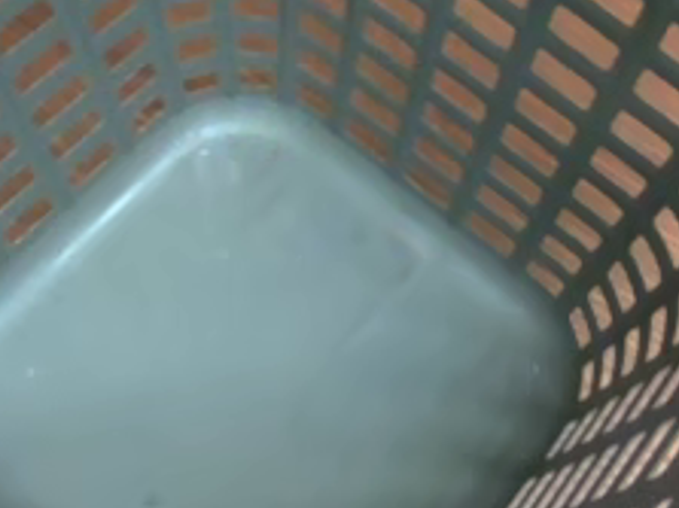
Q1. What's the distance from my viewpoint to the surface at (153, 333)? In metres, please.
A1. 0.452

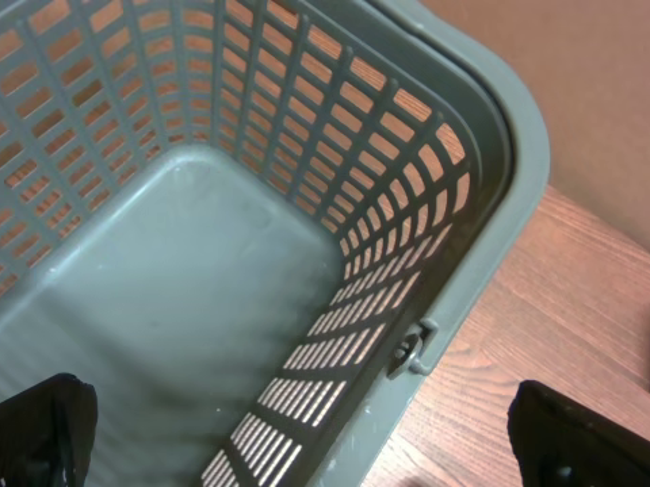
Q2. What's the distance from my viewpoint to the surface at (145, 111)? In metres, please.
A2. 0.384

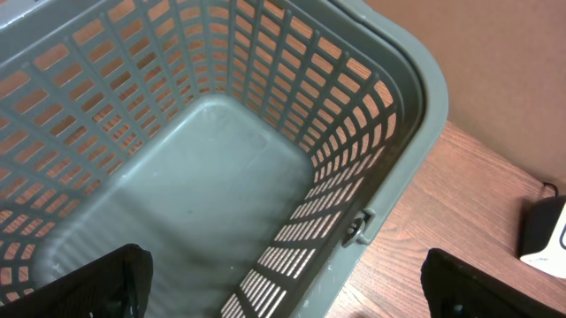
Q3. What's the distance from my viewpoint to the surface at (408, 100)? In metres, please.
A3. 0.229

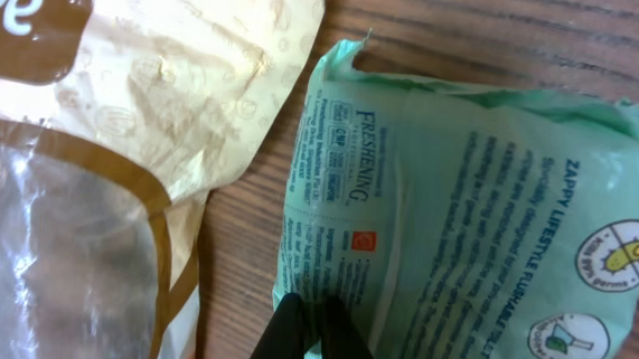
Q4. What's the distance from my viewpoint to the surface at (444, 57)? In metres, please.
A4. 0.091

